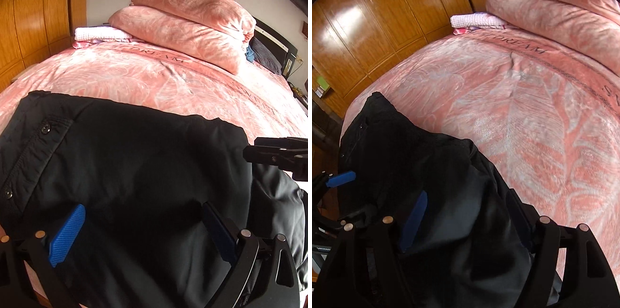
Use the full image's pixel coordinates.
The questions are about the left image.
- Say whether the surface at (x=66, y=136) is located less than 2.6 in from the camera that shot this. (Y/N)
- N
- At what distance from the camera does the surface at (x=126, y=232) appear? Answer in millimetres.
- 103 mm, roughly.
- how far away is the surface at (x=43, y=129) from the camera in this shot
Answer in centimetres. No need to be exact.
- It's about 14 cm away.
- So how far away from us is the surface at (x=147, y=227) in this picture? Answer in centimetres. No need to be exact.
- Estimated at 11 cm.
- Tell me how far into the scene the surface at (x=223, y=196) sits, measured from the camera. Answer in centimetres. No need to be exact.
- Roughly 13 cm.
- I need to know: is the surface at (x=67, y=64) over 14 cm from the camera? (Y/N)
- Y
